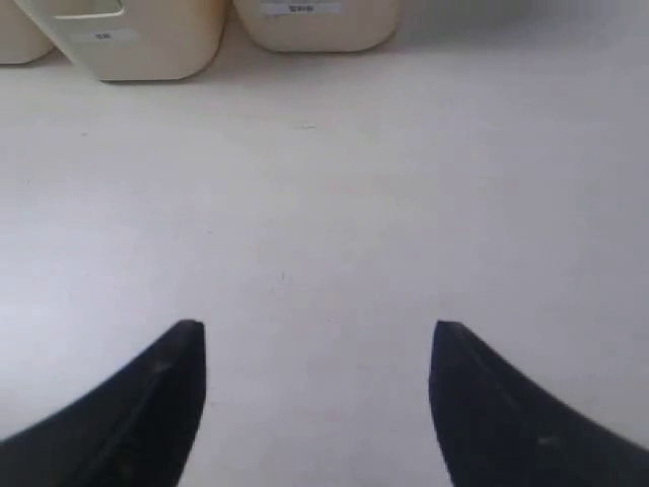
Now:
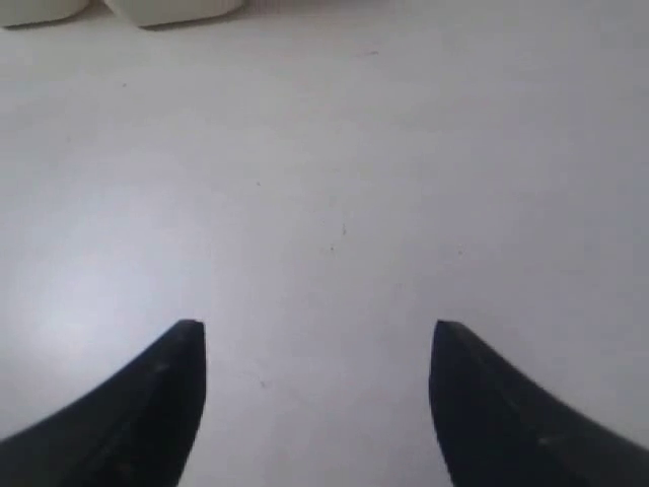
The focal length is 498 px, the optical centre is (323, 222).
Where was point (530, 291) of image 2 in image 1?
[423, 330]
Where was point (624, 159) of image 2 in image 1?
[493, 229]
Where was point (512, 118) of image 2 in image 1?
[415, 190]
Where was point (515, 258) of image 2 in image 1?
[413, 303]
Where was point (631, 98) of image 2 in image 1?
[500, 181]
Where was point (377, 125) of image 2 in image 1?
[311, 189]
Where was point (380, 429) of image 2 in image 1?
[309, 440]
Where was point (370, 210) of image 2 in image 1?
[304, 261]
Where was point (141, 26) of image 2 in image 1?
[102, 80]
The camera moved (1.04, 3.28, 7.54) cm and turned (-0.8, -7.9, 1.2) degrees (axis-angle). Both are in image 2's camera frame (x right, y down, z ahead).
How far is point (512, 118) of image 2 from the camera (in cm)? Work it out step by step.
Match in image 1: (415, 190)
Lens distortion: small
Corrected for the turn = (415, 190) rotated by (0.8, 7.9, -1.2) degrees = (488, 179)
Parallax in y = 179 − 118 = 61 px
Pixels from centre = 179 − 222 = -43 px
Depth = (focal length × move down − pixels from centre × move ahead) ÷ parallax = (498 × 3.28 − (-43) × 7.54) ÷ 61 = (1633.44 − (-324.22)) ÷ 61 = 1957.66 ÷ 61 = 32.1 cm
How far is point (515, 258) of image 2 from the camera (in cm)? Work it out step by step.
Match in image 1: (413, 303)
Lens distortion: small
Corrected for the turn = (413, 303) rotated by (0.8, 7.9, -1.2) degrees = (488, 296)
Parallax in y = 296 − 258 = 38 px
Pixels from centre = 296 − 222 = 74 px
Depth = (focal length × move down − pixels from centre × move ahead) ÷ parallax = (498 × 3.28 − 74 × 7.54) ÷ 38 = (1633.44 − 557.96) ÷ 38 = 1075.48 ÷ 38 = 28.3 cm
